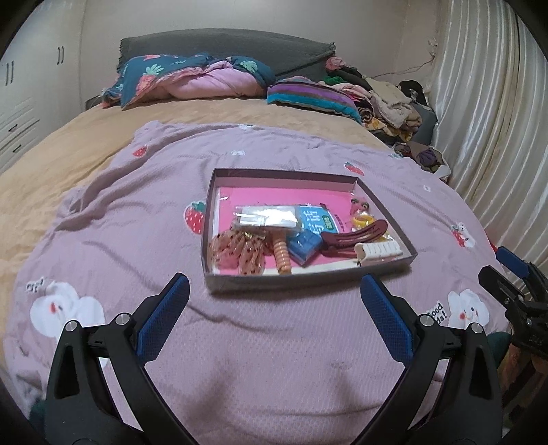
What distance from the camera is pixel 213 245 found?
10.12 inches

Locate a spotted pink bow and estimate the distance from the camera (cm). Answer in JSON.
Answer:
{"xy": [236, 252], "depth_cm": 24.5}

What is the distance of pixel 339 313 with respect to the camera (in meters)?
0.227

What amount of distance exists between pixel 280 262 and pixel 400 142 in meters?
1.956

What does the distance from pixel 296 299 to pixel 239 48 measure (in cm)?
211.0

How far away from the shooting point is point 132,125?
2.159 feet

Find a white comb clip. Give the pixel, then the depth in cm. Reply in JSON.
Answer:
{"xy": [377, 250], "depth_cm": 26.1}

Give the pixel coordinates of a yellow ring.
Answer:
[362,223]

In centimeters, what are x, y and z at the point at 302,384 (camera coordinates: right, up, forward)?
(2.8, -16.3, 15.9)

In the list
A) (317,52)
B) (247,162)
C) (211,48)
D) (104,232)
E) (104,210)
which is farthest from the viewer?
(317,52)

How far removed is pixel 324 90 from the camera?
1.114 meters

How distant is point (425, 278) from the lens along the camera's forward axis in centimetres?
27.8

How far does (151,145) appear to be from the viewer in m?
0.442

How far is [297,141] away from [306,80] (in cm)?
101.5

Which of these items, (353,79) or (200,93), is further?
(353,79)

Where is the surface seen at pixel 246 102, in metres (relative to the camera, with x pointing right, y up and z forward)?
(-0.156, 0.676, 1.092)

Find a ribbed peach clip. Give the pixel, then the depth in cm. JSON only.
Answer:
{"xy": [283, 255], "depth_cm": 25.9}

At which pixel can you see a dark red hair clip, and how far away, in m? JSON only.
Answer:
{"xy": [353, 238], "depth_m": 0.291}

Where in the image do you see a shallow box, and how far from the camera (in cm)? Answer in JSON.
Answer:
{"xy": [310, 274], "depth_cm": 22.0}

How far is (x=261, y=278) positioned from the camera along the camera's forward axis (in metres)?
0.211

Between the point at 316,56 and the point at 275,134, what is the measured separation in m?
1.684

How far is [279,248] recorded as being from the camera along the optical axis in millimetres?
265

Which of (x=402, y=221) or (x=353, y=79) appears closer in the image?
(x=402, y=221)
